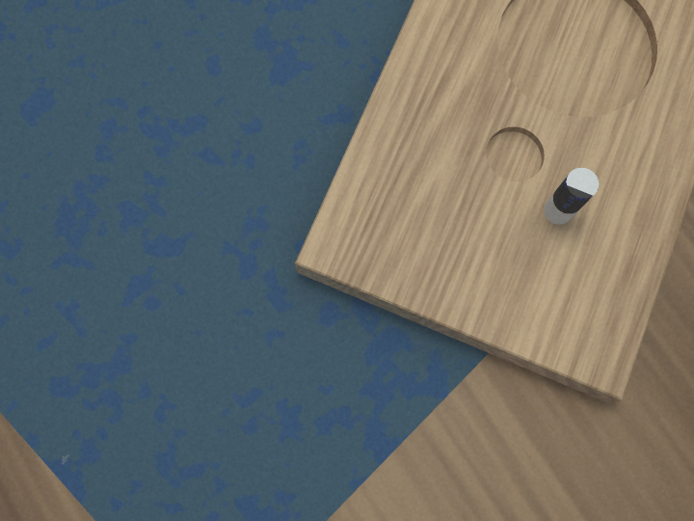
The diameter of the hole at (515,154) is 2 cm.
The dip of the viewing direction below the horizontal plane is 76°.
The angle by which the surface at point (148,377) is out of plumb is 90°.
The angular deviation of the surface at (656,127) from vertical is 90°.
